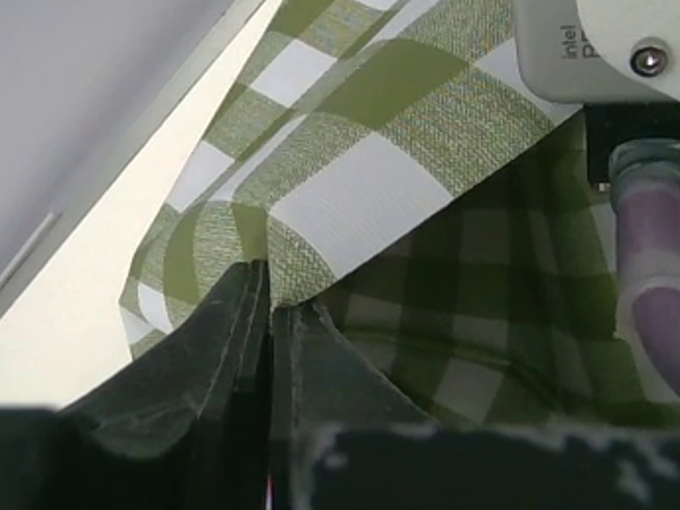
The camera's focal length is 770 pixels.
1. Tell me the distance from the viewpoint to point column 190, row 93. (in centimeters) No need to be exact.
Maybe 48 centimeters.
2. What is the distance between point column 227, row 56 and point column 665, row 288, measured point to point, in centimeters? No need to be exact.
That's roughly 39 centimeters.
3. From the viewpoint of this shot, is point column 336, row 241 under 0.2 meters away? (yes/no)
Yes
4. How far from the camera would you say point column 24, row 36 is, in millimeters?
Somewhere near 414 millimeters.
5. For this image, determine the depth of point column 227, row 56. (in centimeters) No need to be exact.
That's 46 centimeters.
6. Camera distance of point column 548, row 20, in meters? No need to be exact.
Looks like 0.12 meters.
